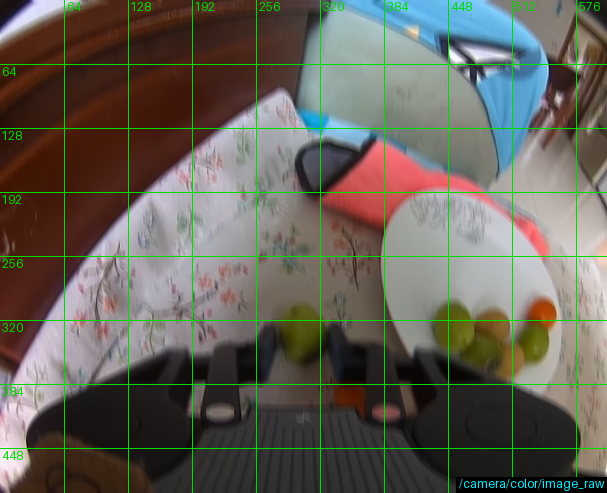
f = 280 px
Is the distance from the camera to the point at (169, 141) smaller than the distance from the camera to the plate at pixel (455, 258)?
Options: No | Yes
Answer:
Yes
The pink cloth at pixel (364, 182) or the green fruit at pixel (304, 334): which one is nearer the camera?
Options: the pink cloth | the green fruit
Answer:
the green fruit
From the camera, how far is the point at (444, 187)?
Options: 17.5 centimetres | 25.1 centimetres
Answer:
25.1 centimetres
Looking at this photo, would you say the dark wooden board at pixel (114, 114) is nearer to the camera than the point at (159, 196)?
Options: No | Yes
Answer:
Yes
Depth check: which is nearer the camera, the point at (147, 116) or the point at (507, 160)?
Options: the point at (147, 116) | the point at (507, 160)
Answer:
the point at (147, 116)
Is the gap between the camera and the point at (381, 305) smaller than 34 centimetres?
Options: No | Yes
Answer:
Yes
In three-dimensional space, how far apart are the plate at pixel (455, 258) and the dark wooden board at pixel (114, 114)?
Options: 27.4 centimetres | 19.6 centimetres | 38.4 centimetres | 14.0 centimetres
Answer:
27.4 centimetres
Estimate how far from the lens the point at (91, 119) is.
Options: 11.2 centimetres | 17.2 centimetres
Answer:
11.2 centimetres
